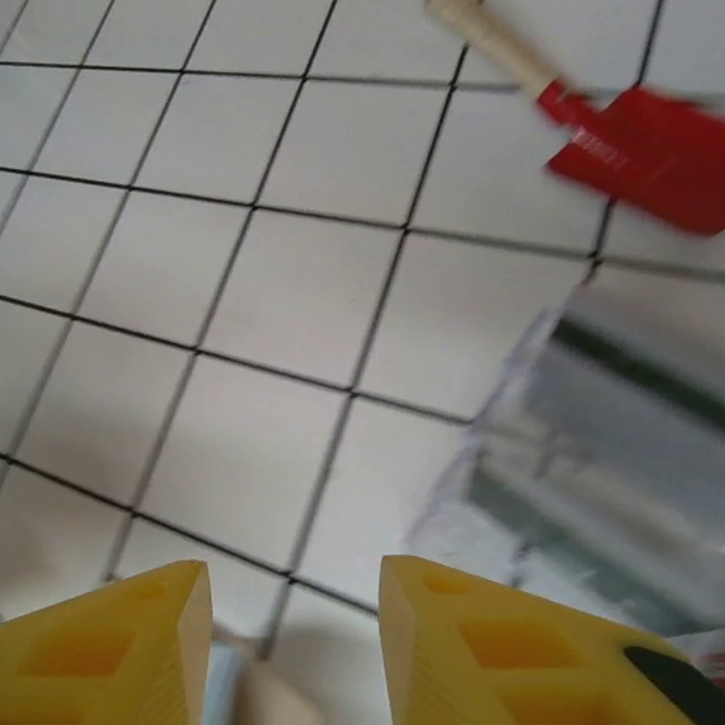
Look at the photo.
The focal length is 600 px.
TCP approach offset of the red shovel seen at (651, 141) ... 25 cm.
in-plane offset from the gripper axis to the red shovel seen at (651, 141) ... Right: 18 cm and up: 4 cm.
